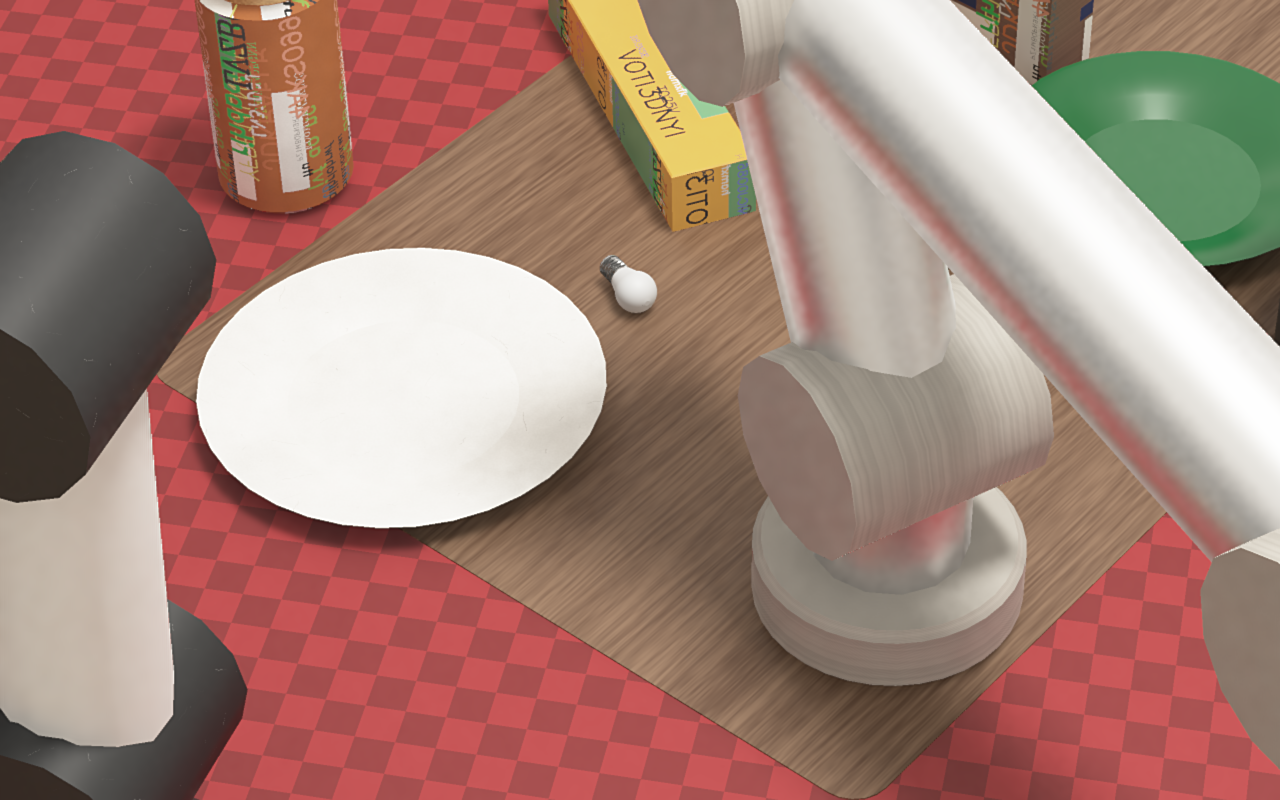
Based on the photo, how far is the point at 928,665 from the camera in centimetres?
147.5

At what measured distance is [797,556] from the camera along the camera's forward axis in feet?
4.91

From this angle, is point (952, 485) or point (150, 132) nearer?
point (952, 485)

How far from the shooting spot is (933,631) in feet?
4.81

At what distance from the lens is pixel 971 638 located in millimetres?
1476

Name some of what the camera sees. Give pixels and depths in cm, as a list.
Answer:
- plate (401, 387): 162.7 cm

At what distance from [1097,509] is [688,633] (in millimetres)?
204

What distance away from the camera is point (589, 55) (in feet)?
5.85

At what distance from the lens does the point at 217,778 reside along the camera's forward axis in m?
1.46

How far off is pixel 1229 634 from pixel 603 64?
660mm

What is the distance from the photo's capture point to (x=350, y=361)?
5.386ft

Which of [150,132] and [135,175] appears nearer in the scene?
[135,175]

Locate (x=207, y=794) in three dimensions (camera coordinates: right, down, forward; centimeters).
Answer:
(-18.5, 16.9, 145.1)

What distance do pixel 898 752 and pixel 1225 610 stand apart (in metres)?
0.29

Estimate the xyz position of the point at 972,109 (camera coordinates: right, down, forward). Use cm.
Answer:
(12.6, -11.0, 128.6)

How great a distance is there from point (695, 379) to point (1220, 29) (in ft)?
1.29

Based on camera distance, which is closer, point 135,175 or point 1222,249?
point 135,175

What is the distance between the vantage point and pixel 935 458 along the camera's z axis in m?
1.41
